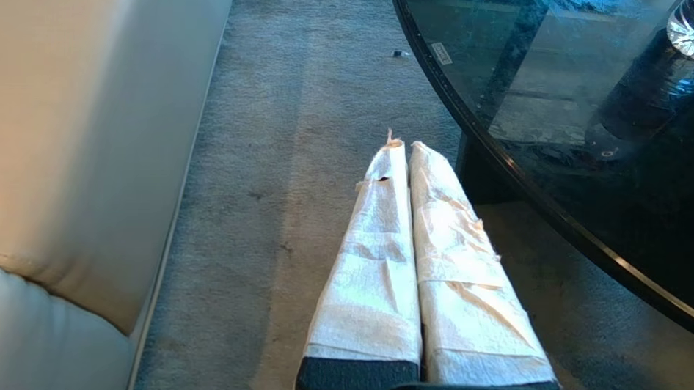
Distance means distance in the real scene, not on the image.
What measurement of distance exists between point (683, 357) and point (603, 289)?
147 millimetres

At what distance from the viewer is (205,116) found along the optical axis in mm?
900

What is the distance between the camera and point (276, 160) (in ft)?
2.825

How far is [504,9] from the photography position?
1.449ft

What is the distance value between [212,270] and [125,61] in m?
0.405

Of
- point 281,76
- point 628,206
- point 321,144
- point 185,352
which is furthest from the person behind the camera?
point 281,76

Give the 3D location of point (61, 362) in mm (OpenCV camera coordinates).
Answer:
(-224, 132, 381)

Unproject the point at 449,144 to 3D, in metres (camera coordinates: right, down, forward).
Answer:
(0.193, -0.096, 0.897)

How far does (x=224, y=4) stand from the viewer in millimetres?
761

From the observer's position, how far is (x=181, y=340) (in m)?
0.708

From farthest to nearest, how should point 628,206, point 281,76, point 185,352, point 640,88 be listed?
point 281,76
point 185,352
point 640,88
point 628,206

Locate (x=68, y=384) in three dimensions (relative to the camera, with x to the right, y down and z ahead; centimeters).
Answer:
(-22.6, 15.4, 39.4)

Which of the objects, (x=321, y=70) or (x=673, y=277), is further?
(x=321, y=70)

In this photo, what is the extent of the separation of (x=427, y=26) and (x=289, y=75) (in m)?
0.570

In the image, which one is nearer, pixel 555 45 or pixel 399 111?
pixel 555 45

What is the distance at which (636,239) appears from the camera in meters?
0.330

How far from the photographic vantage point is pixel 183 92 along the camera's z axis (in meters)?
0.589

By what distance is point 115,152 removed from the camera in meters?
0.427

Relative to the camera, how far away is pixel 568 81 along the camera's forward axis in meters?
0.401

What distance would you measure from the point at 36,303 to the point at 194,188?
0.489 meters

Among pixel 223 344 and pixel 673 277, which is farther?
pixel 223 344

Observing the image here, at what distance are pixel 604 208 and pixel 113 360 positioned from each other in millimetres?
469

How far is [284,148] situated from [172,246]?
257 millimetres
